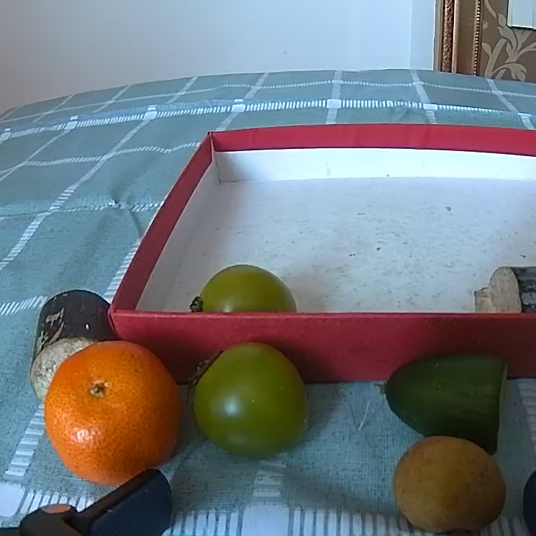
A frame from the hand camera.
[request] Compared to 0.012 metres, is the small brown-yellow fruit at (x=448, y=484) wider?
[reply] yes
[request] dist the small brown-yellow fruit at (x=448, y=484) to the green tomato at (x=248, y=403)?
[reply] 0.057 metres
[request] Let's figure out how wide the green tomato at (x=248, y=403) is.
[reply] 0.032 metres
